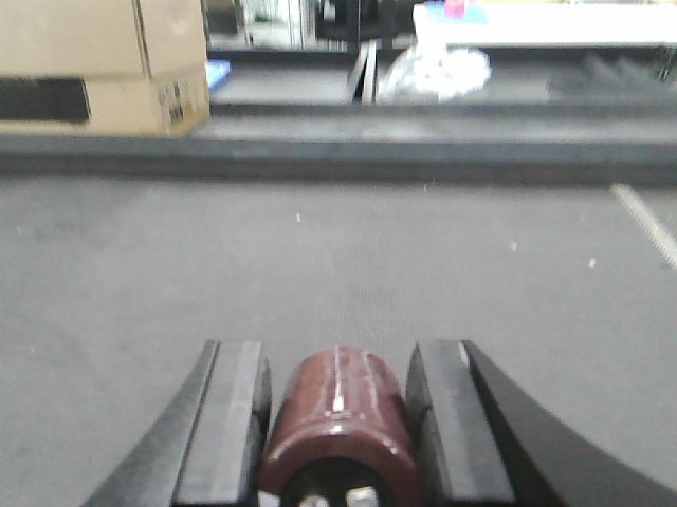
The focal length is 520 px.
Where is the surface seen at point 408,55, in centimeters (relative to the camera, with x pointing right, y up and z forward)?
(20.3, 51.3, 148.1)

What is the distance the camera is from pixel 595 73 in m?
1.479

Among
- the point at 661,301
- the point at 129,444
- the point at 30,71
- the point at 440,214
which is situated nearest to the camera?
the point at 129,444

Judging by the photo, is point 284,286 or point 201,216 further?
point 201,216

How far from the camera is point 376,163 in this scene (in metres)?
0.822

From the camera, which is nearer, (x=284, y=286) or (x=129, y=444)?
(x=129, y=444)

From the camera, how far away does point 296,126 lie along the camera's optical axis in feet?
3.277

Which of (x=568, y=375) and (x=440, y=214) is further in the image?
(x=440, y=214)

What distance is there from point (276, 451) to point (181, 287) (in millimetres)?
569

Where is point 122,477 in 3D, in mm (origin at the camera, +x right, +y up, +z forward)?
(-31, -35, 76)

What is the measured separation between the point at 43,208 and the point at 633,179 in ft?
2.922

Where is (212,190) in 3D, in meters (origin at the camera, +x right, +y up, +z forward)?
(-0.198, 0.074, 0.832)

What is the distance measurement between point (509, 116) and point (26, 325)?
86.7cm

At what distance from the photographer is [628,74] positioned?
145.1cm

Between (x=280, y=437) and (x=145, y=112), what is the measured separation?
827mm

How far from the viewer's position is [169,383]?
0.508 meters

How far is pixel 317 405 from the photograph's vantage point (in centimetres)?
10.0

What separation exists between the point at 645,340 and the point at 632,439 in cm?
13.5

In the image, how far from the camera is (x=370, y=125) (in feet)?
3.288

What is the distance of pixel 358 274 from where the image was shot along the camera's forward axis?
646mm

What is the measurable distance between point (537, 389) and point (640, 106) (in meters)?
0.780

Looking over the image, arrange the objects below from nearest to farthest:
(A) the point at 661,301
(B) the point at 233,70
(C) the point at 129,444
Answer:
(C) the point at 129,444, (A) the point at 661,301, (B) the point at 233,70

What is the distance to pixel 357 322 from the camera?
0.575 m
